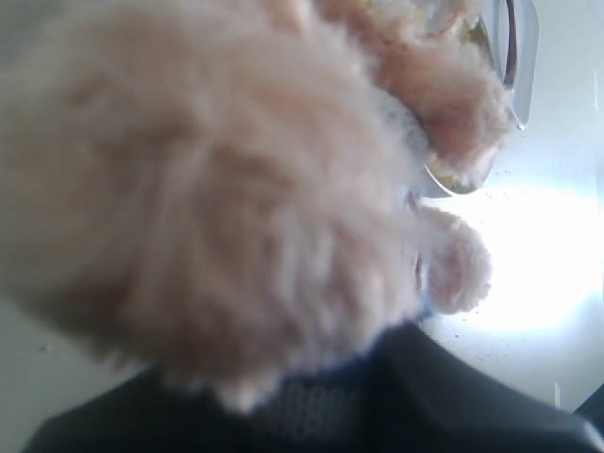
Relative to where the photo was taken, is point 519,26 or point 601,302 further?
point 601,302

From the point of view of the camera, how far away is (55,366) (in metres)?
0.166

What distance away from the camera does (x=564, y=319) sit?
0.607 m

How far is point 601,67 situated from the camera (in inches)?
37.11

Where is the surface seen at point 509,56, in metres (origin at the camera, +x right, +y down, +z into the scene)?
(0.246, -0.176, 0.552)

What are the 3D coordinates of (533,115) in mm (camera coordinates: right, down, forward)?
(298, -115, 599)

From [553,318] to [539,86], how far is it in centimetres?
30.3

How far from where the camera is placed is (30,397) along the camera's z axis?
16.0cm

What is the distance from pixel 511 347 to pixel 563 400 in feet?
0.582

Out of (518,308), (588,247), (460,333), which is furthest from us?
(588,247)

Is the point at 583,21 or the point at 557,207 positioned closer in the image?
the point at 557,207

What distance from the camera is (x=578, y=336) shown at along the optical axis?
0.645 meters

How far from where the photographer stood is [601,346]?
72.6 cm

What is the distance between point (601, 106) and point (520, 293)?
60.2 centimetres

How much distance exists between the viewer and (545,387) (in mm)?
529

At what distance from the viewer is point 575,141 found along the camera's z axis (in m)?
0.734

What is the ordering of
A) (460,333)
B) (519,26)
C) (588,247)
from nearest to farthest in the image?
(460,333)
(519,26)
(588,247)

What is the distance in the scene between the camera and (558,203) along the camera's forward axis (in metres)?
0.638

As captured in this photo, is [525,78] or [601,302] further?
[601,302]

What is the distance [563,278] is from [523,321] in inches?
6.44

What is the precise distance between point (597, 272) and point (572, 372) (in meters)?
0.221

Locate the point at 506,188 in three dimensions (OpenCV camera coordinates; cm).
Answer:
(22.3, -1.9, 50.6)

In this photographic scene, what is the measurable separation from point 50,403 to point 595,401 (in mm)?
716
